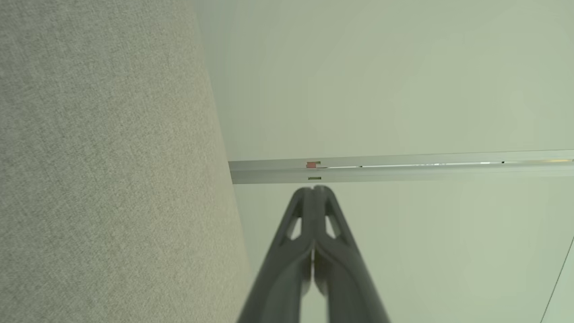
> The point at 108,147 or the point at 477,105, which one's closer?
The point at 108,147
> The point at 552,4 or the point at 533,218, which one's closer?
The point at 552,4
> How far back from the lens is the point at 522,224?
82.5 centimeters
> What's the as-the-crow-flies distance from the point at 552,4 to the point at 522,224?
53.0 centimeters
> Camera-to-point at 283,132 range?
80.2 centimeters
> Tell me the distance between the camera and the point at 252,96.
77.1 centimeters
